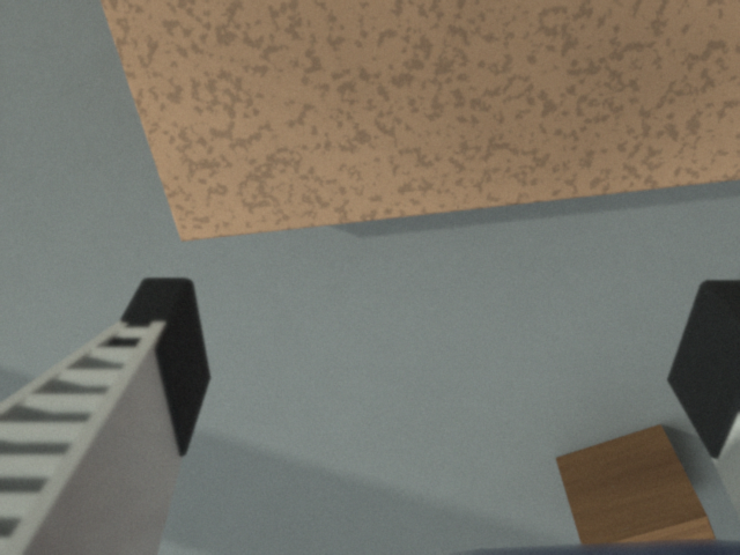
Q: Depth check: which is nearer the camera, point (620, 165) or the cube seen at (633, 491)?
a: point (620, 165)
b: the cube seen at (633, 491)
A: a
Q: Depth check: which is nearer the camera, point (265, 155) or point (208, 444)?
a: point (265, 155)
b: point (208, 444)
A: a
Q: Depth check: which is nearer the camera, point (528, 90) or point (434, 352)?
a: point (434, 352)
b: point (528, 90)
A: b
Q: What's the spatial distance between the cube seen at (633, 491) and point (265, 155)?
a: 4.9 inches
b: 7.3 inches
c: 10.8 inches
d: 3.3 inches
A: b
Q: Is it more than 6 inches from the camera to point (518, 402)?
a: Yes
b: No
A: a
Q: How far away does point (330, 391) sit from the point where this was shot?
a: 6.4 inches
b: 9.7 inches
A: b
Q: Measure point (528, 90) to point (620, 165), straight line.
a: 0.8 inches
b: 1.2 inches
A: b
